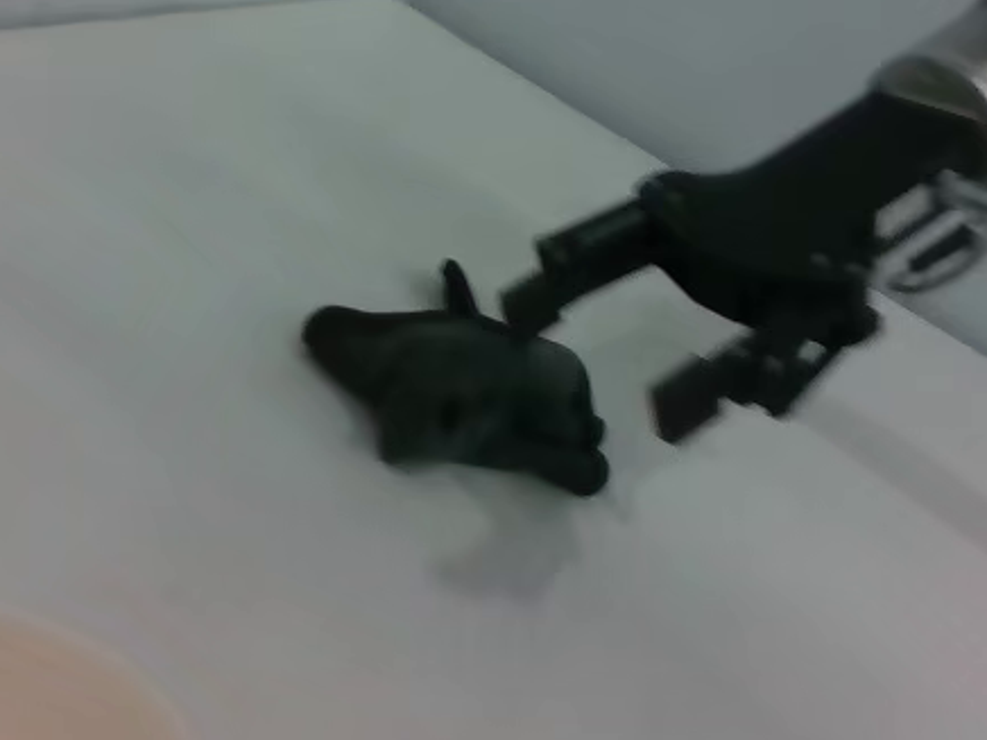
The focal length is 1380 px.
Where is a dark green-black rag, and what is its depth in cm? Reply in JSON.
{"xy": [467, 394], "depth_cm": 46.8}
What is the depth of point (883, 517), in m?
0.59
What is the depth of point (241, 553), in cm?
38.7
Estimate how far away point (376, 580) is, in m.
0.40
